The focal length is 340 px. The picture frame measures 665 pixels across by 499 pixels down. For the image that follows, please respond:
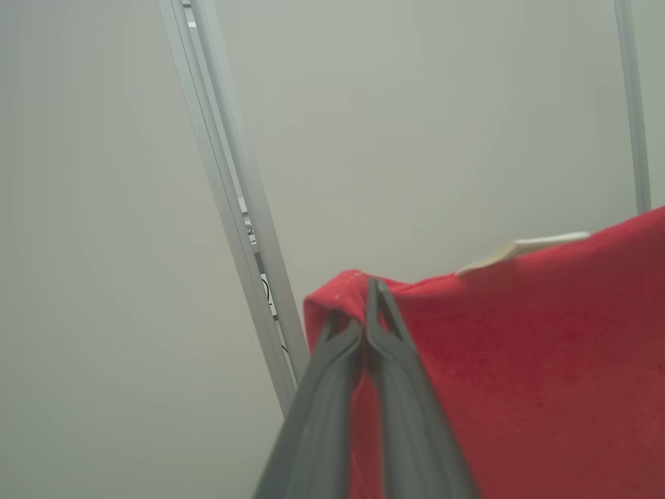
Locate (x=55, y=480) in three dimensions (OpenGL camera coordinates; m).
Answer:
(-0.380, -0.315, -0.465)

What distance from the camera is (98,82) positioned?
483mm

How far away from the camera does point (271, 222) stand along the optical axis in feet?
1.89

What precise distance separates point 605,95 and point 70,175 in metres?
1.03

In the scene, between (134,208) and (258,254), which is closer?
(134,208)

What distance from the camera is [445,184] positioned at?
0.66 metres

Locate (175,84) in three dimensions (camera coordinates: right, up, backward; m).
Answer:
(-0.222, 0.235, -0.514)

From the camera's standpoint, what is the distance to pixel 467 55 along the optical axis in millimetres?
624

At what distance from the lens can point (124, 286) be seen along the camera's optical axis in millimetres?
498

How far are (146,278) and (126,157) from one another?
0.17 meters

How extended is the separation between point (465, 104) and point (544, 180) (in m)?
0.26

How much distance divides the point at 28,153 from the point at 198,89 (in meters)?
0.23

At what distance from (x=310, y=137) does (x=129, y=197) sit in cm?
28.5

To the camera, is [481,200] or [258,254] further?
[481,200]

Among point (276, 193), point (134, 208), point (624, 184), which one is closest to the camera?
point (134, 208)

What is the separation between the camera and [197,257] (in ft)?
1.75

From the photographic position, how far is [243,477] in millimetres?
555

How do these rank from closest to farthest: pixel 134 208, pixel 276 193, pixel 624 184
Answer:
1. pixel 134 208
2. pixel 276 193
3. pixel 624 184

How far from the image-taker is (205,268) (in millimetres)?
536

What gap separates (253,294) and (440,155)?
0.43 m

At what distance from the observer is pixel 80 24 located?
47.1 cm

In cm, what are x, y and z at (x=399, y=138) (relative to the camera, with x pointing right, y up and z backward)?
(12.5, 20.6, -62.6)

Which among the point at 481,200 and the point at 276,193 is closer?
the point at 276,193
